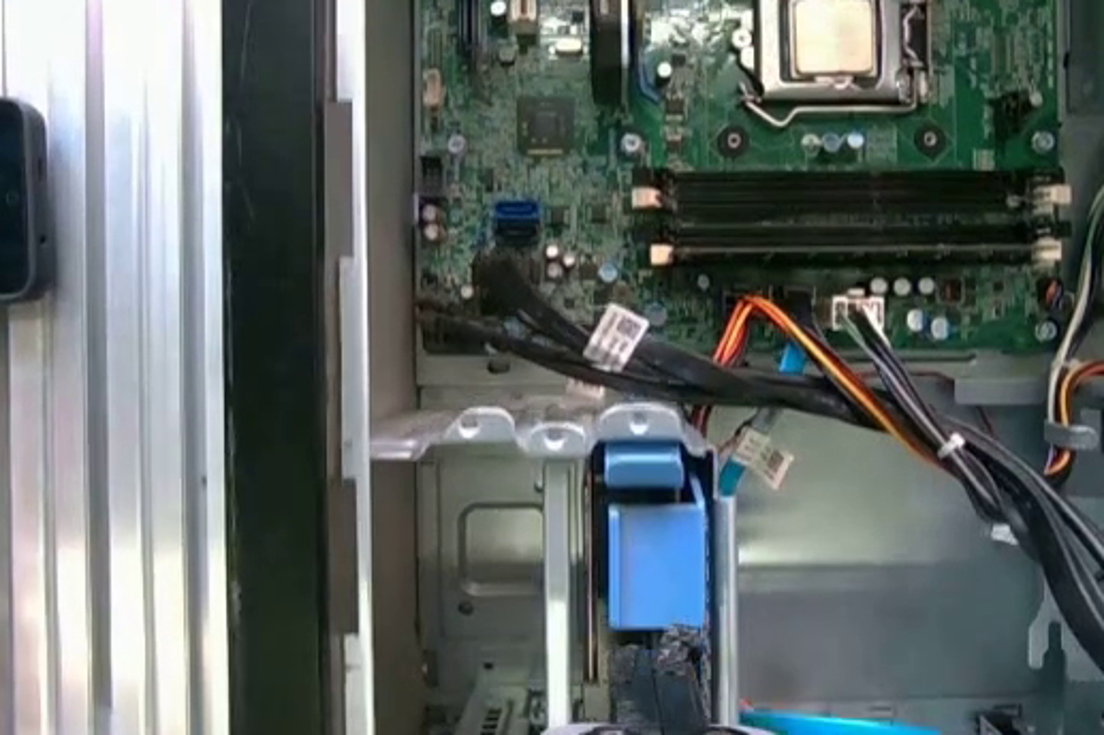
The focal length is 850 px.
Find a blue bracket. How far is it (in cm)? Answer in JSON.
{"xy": [658, 539], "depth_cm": 18.1}
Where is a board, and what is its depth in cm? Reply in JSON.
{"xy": [511, 122], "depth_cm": 31.9}
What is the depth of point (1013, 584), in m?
0.338
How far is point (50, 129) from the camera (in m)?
0.337
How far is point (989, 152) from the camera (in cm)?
32.0
